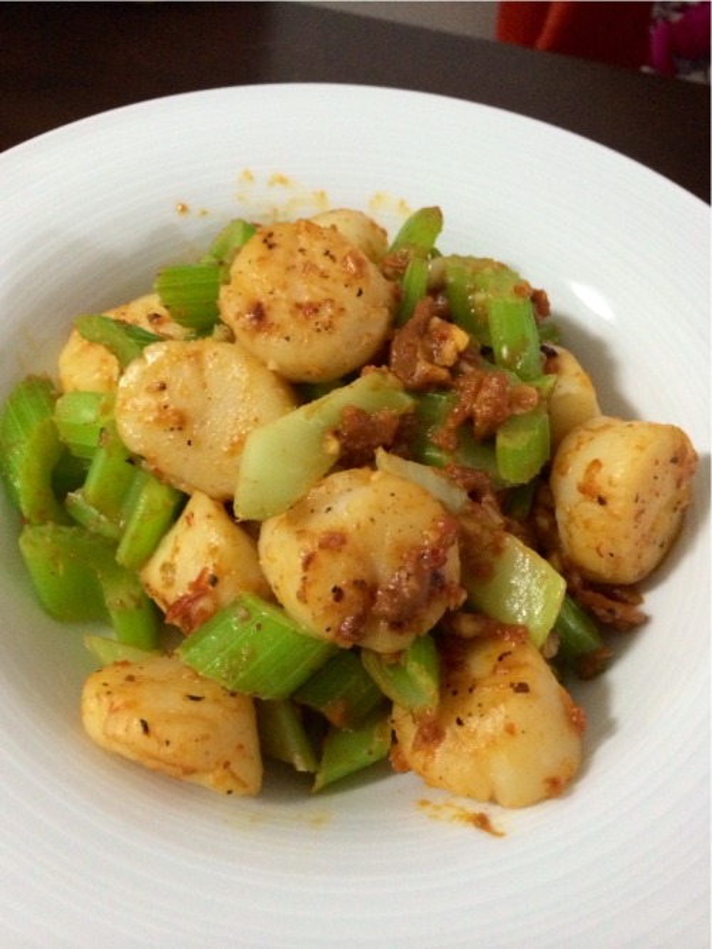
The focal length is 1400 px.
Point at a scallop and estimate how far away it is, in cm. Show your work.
Location: (363, 560)
Opposite edges: (259, 542), (459, 576)
Apparent size = √((459 - 259)² + (576 - 542)²) = 203 px
Physical size ≈ 3.9 cm
Depth = focal length · physical size / apparent size = 1400 · 3.9 / 203 = 26.9 cm
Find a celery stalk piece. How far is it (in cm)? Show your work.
Location: (305, 445)
Opposite edges: (235, 503), (390, 374)
Apparent size = √((390 - 235)² + (503 - 374)²) = 202 px
Physical size ≈ 4.1 cm
Depth = focal length · physical size / apparent size = 1400 · 4.1 / 202 = 28.4 cm
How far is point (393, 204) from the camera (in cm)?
37.4
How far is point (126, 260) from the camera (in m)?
0.355
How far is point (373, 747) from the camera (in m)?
0.289
